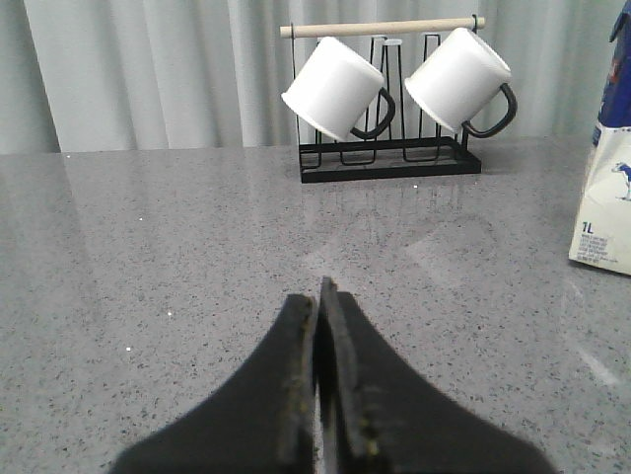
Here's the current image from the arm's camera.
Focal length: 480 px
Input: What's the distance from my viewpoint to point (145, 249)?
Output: Approx. 17.7 inches.
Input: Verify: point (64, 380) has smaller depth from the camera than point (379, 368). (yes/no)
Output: No.
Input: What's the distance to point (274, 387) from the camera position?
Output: Approx. 2.9 inches.
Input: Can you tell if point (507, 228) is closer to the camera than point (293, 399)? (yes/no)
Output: No.
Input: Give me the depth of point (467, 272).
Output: Approx. 15.3 inches.
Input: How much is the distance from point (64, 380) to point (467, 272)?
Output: Approx. 11.6 inches.
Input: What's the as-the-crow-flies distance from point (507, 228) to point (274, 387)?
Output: Approx. 16.8 inches.
